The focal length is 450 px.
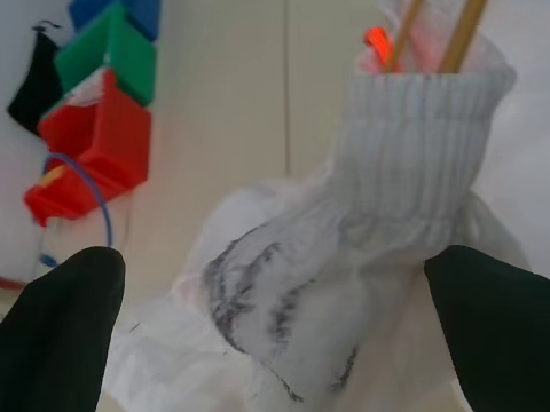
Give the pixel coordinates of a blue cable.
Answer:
[100,198]

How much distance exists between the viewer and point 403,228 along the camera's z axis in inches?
3.76

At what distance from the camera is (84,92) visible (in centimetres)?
52.7

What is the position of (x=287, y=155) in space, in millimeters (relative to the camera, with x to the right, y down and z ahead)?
(10, -44, 399)

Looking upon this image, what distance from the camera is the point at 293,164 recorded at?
0.39 m

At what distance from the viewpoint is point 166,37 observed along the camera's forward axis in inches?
24.69

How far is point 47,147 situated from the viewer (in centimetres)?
64.6

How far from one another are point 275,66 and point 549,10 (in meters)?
0.24

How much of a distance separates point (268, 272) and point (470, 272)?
0.04 m

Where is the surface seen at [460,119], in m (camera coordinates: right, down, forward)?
(0.035, -0.017, 0.090)

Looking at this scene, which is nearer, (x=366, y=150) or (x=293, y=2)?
(x=366, y=150)

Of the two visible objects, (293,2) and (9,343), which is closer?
(9,343)

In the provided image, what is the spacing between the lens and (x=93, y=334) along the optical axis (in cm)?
7.8

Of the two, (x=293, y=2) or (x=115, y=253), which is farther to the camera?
(x=293, y=2)

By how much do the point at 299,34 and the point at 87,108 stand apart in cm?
27.1

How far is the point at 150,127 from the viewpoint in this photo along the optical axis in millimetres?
555

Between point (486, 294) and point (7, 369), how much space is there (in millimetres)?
78

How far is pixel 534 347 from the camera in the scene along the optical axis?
2.78 inches
